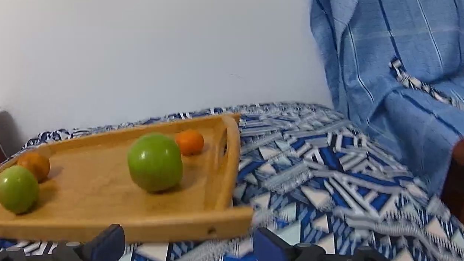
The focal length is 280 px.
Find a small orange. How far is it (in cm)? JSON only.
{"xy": [189, 141], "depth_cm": 34.4}
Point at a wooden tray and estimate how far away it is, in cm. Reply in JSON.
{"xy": [88, 191], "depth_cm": 31.6}
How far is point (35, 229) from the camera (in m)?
0.24
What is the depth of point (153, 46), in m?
0.64
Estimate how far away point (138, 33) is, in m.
0.62
